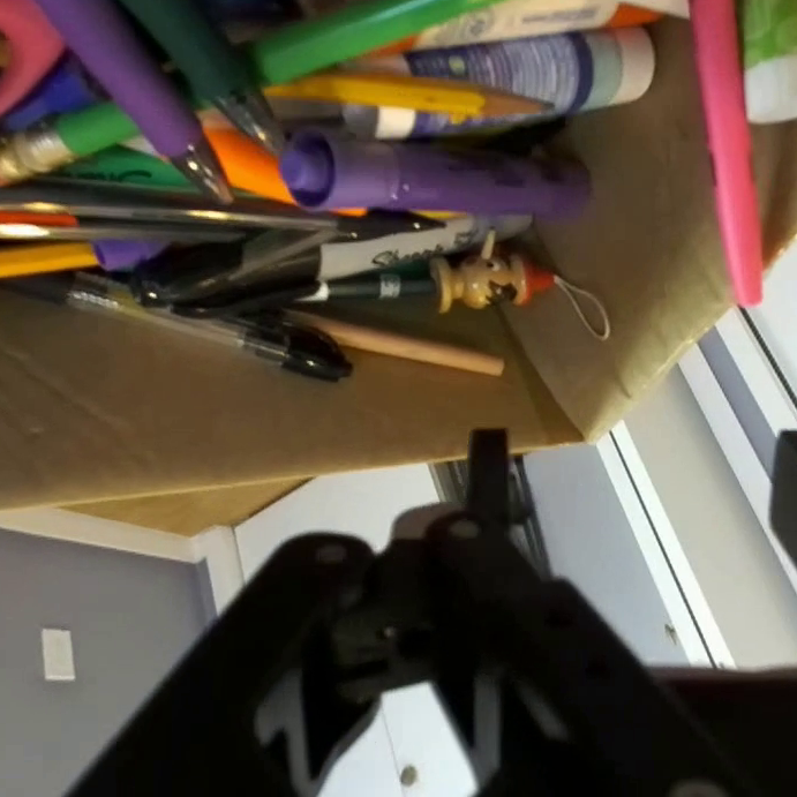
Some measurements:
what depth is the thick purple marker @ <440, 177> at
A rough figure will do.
approximately 0.22 metres
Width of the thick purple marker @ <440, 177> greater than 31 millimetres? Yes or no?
no
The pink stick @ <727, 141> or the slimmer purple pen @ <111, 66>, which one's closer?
the slimmer purple pen
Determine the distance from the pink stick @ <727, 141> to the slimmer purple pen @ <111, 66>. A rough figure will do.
approximately 0.13 metres
